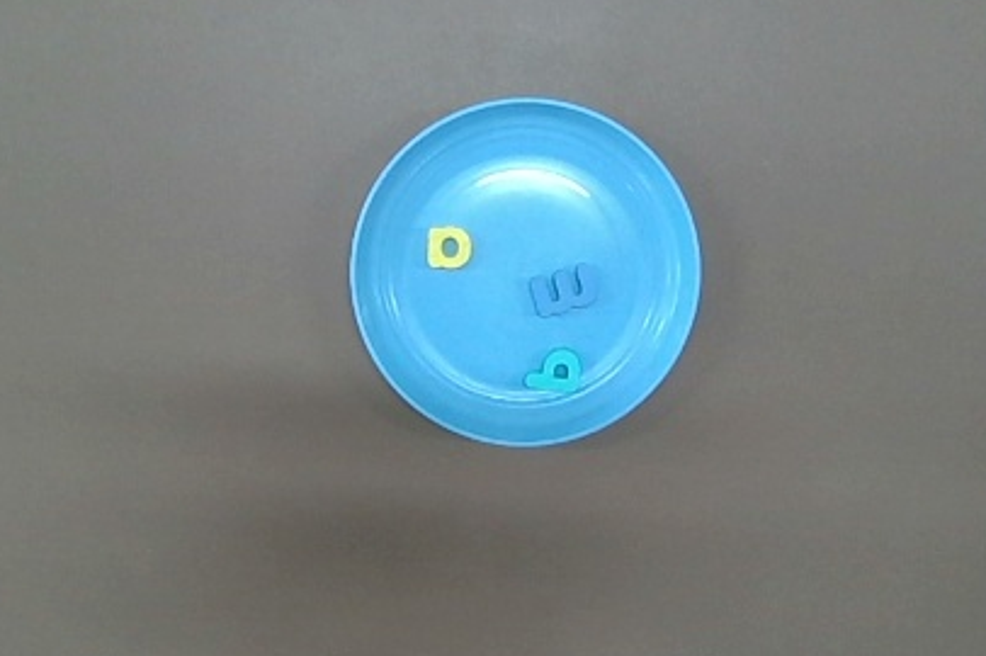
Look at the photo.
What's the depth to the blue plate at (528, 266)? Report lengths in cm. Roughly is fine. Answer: Close to 55 centimeters.
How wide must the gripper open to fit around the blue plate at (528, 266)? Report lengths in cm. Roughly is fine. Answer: I'd say 20 centimeters.
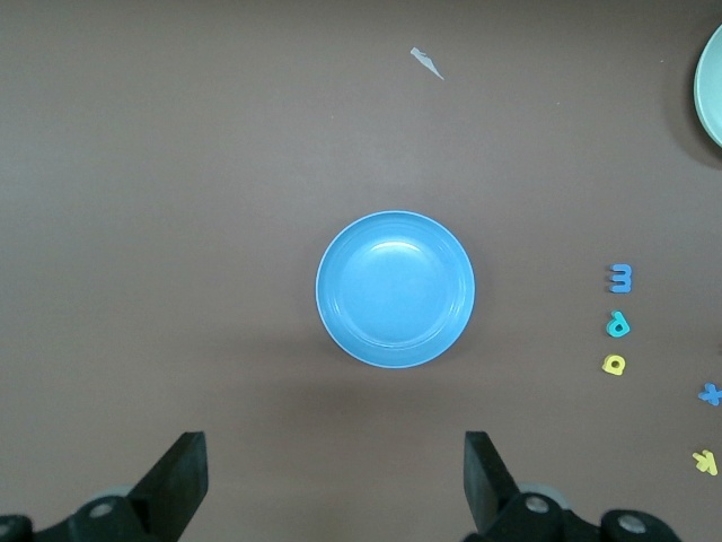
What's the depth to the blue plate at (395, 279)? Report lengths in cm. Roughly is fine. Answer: Close to 56 centimeters.
